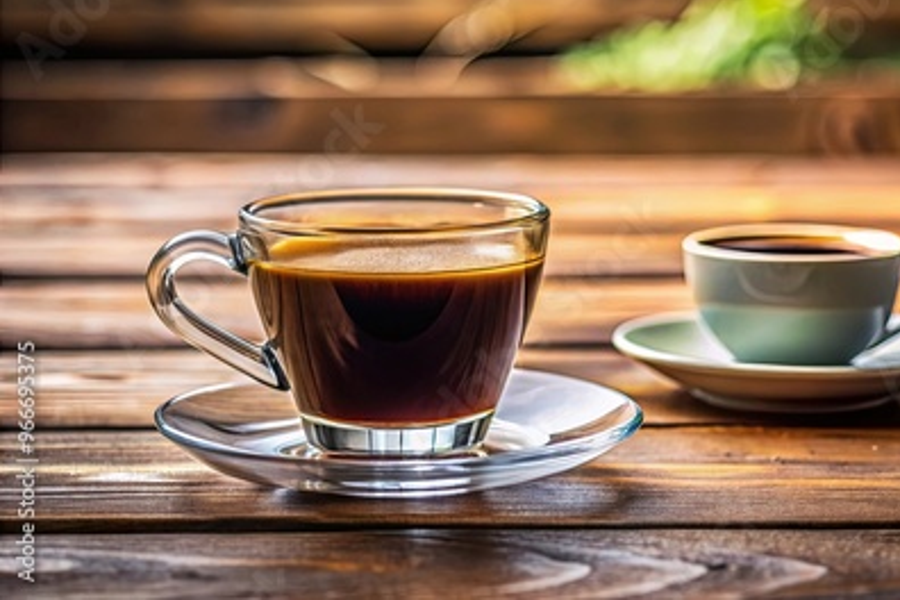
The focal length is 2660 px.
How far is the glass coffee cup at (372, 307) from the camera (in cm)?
86.3
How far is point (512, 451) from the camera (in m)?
0.870
